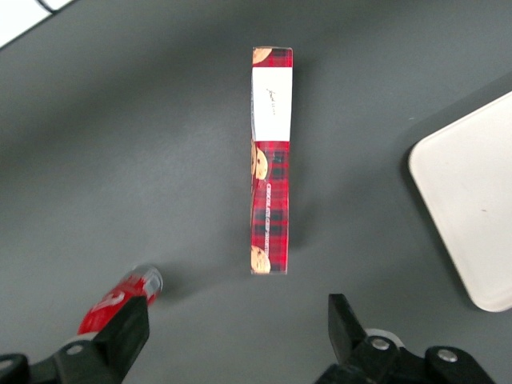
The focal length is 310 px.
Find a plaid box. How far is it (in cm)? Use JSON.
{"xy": [270, 161], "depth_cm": 31.9}
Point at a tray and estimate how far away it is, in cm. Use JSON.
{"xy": [472, 208], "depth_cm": 40.8}
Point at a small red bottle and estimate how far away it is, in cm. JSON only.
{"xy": [120, 292], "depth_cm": 34.6}
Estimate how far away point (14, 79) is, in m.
0.391
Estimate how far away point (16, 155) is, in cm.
40.2
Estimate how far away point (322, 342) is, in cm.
43.3
